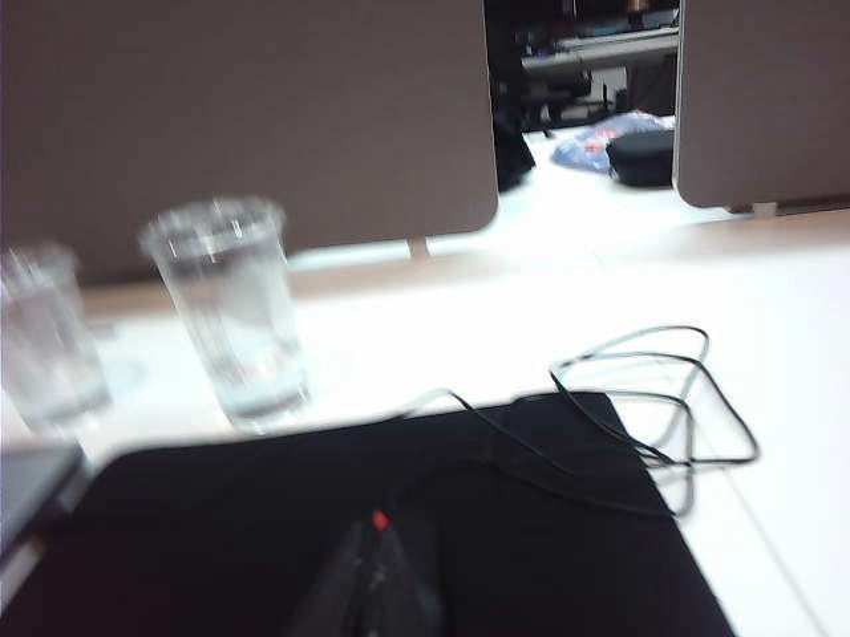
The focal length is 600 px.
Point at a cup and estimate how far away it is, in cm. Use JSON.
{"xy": [217, 251], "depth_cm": 37.3}
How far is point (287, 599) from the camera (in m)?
0.297
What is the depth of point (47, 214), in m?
0.701
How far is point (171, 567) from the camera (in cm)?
32.7
